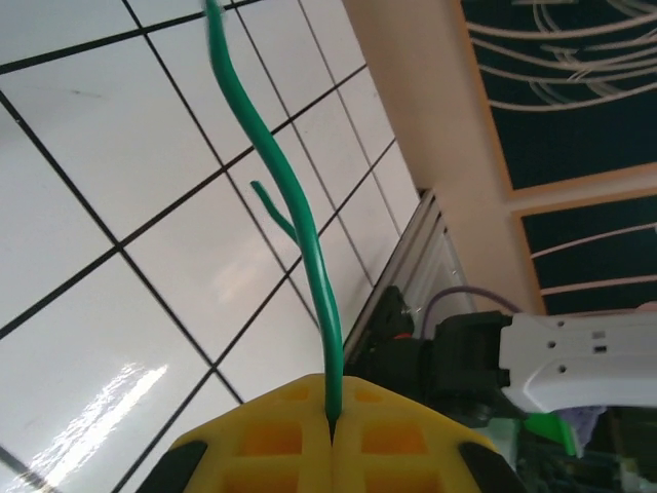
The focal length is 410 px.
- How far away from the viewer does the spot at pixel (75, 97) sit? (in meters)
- 0.220 m
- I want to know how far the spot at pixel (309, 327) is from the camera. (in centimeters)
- 35.5 cm
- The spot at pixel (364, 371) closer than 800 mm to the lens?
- yes
